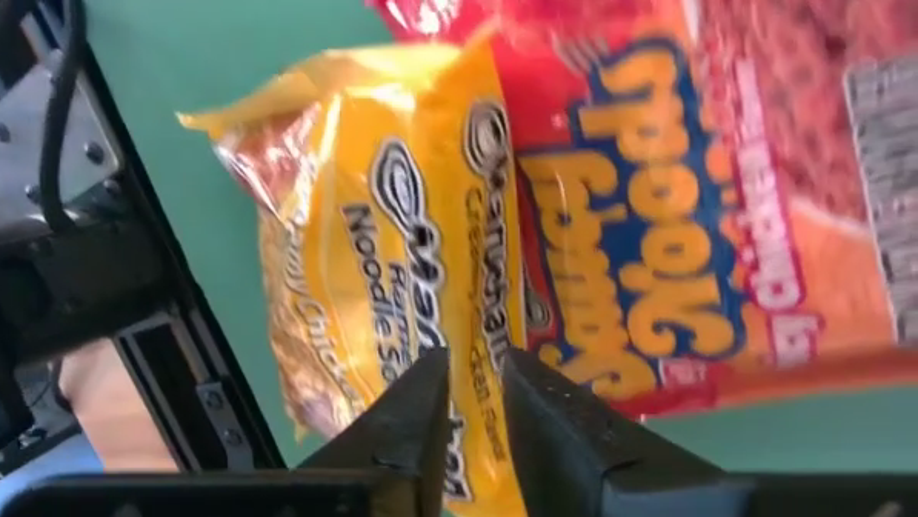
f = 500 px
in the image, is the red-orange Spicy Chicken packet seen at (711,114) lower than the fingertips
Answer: No.
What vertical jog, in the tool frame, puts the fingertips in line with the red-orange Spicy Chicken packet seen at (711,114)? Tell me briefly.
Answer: Go 2.1 inches up.
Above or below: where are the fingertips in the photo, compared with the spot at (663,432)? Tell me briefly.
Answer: The fingertips appear above the spot at (663,432) in the photo.
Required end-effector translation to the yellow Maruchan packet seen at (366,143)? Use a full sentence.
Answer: It needs 1.0 inches to the left, 1.8 inches up and 1.3 inches forward.
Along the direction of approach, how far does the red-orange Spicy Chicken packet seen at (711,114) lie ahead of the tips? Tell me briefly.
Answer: 1.6 inches or so.
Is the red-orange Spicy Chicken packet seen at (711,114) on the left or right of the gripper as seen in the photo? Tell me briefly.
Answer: Right, judging by the image.
